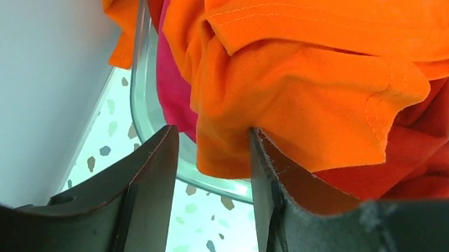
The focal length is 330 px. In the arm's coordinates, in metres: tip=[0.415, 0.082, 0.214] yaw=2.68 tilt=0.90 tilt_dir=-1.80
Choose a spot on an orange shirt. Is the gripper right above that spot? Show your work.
Orange shirt: pixel (304, 33)
Spot straight below the gripper: (213, 131)
Offset right in the picture ≈ 0.041 m
Offset up in the picture ≈ 0.043 m
Picture right, in the arm's axes = (cos(yaw), sin(yaw)) = (cos(2.68), sin(2.68)) = (-0.895, 0.445)
Picture up, in the arm's axes = (-sin(yaw), cos(yaw)) = (-0.445, -0.895)
Move = offset right × picture right + offset up × picture up = 0.041 × (-0.895, 0.445) + 0.043 × (-0.445, -0.895) = (-0.056, -0.020) m
Goal = tip + move = (0.415, 0.082) + (-0.056, -0.020) = (0.359, 0.062) m
Length of the move = √((-0.056)² + (-0.020)²) = 0.059 m
Lined up (within 0.02 m)? 0.059 ≥ 0.02, so no
